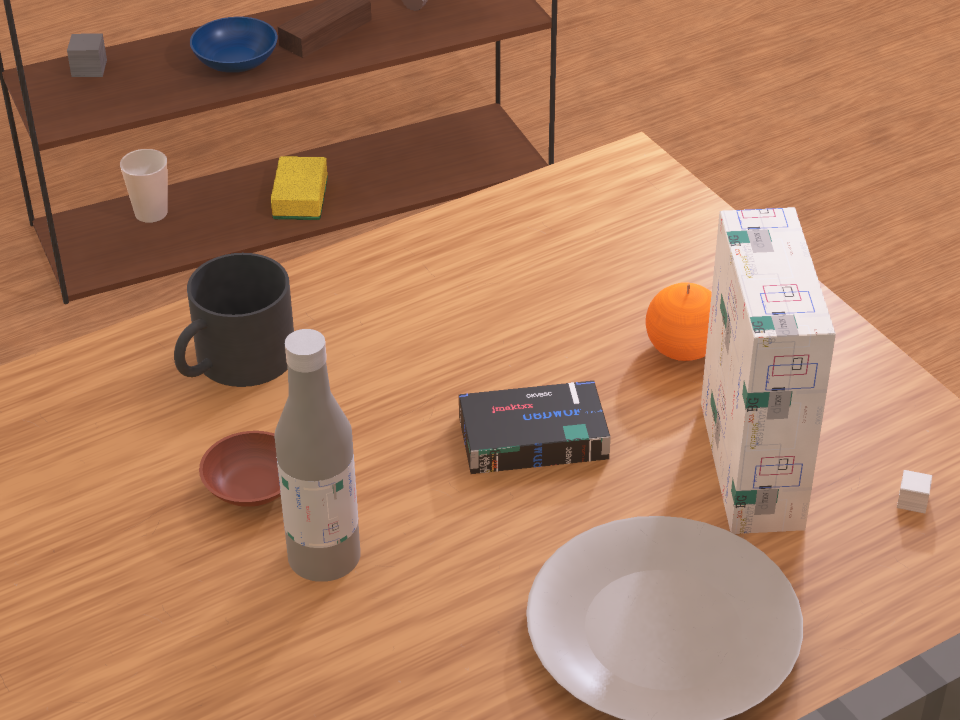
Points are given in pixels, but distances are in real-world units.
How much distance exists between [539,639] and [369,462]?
10.16 inches

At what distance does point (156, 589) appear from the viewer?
151.8 centimetres

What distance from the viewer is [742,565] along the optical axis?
1.51m

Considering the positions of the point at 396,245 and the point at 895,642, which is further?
the point at 396,245

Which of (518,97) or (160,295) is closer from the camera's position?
(160,295)

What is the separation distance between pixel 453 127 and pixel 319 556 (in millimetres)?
1644

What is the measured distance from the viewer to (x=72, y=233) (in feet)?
9.35

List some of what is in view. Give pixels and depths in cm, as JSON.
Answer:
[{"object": "bottle", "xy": [316, 467], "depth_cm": 143.8}, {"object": "mug", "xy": [241, 336], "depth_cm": 166.2}]

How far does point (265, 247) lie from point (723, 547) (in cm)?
144.0

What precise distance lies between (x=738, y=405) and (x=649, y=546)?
14.0 centimetres

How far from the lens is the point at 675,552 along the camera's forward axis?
5.025ft

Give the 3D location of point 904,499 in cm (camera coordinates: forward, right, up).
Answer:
(157.2, 35.5, -11.7)

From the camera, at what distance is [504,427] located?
161.8 centimetres

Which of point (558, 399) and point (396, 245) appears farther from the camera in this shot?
point (396, 245)

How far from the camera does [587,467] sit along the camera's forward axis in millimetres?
1620

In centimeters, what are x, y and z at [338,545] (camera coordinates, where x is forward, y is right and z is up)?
(150.1, -11.3, -14.8)

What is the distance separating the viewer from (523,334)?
1.75 m

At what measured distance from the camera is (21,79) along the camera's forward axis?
8.152ft
